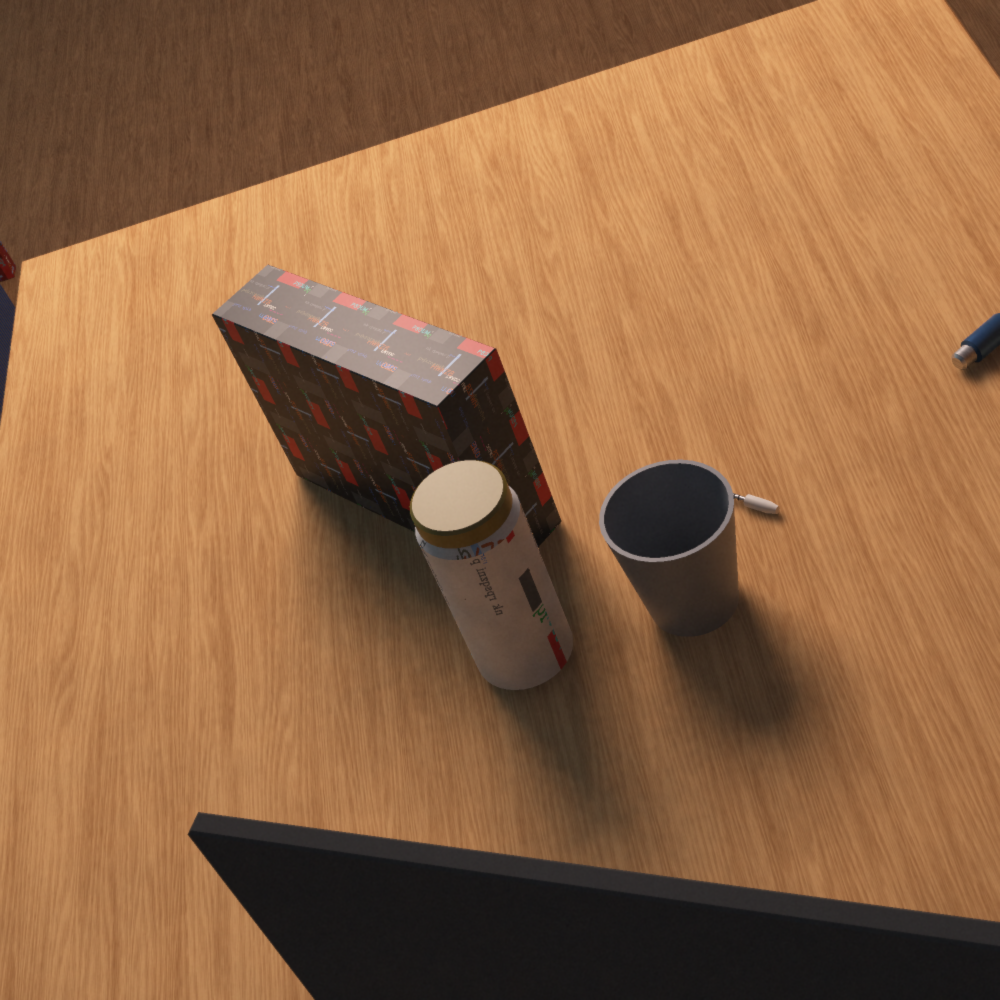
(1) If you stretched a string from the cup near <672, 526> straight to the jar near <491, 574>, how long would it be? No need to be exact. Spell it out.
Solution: one hundred forty-six millimetres
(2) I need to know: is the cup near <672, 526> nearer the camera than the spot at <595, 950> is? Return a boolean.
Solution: false
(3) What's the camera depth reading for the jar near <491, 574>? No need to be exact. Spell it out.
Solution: nine hundred forty-four millimetres
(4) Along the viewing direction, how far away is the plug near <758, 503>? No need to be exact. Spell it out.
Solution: one thousand sixty-six millimetres
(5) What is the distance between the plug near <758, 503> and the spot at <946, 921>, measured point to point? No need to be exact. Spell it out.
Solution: six hundred sixty-six millimetres
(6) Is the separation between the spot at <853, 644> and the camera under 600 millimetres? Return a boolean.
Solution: false
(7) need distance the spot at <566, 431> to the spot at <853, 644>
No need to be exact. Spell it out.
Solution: two hundred eighty-nine millimetres
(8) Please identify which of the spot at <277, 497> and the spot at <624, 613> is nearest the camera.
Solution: the spot at <624, 613>
